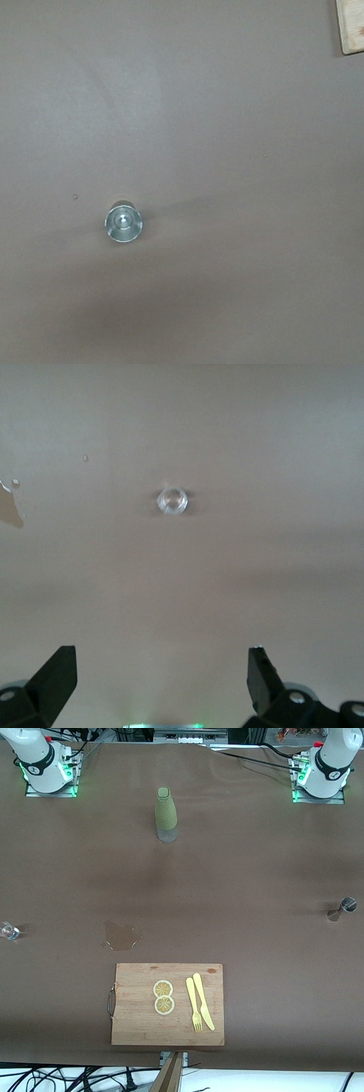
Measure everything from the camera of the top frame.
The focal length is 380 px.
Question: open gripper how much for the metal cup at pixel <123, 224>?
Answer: 59 mm

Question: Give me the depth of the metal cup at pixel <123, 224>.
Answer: 591 mm

